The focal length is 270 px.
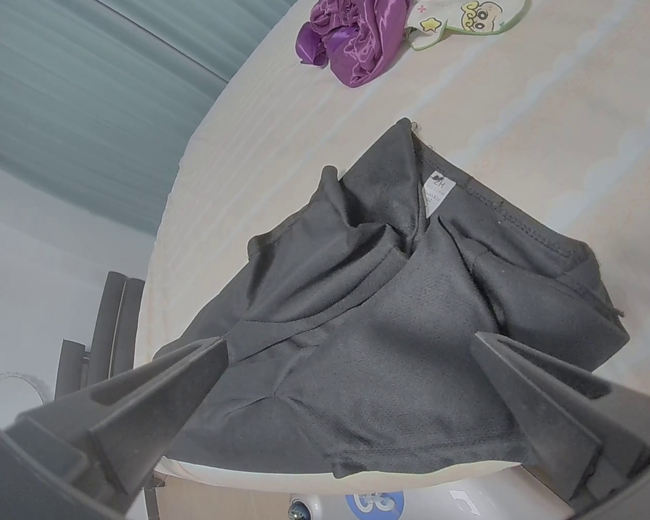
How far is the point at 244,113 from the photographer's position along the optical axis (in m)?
0.595

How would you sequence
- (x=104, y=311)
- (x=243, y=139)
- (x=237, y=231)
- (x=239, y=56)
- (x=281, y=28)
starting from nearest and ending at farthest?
(x=237, y=231) < (x=243, y=139) < (x=281, y=28) < (x=239, y=56) < (x=104, y=311)

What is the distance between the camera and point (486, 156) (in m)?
0.145

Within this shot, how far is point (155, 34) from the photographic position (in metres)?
1.003

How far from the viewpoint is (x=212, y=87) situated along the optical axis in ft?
4.433

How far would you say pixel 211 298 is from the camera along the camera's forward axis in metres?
0.384

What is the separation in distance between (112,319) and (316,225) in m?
2.182

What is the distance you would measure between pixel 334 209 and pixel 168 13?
1.686m

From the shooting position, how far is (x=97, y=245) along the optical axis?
1829mm

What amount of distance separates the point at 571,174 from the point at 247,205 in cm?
37.7

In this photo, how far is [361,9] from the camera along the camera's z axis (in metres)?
0.206

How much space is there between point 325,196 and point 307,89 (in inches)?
10.02

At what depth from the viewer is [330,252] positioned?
19.2 cm

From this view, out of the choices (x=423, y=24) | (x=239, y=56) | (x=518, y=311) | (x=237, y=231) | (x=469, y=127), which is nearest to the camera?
(x=518, y=311)

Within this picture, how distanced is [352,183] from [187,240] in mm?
503

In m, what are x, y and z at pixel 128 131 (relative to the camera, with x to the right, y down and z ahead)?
(-1.373, -0.812, 1.442)

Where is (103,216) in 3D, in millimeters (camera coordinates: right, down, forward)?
(-1943, -294, 1921)

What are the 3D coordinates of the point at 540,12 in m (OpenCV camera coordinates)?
(0.181, -0.196, 0.116)

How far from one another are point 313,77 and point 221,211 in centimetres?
28.8

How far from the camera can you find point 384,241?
17.5cm

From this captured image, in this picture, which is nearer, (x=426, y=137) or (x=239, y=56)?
(x=426, y=137)

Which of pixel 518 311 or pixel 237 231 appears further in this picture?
pixel 237 231

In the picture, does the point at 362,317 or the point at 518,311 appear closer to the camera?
the point at 518,311
